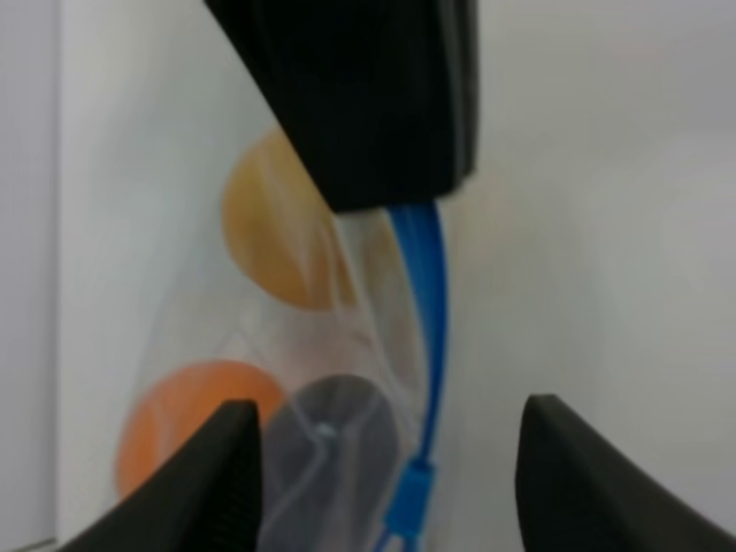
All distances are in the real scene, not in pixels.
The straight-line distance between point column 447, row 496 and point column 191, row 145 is 0.228m.
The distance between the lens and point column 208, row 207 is 0.369m.
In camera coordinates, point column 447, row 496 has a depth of 0.273m.
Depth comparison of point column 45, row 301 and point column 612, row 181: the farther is point column 45, row 301.
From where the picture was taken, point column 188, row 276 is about 0.380m away.
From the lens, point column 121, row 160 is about 0.428m away.
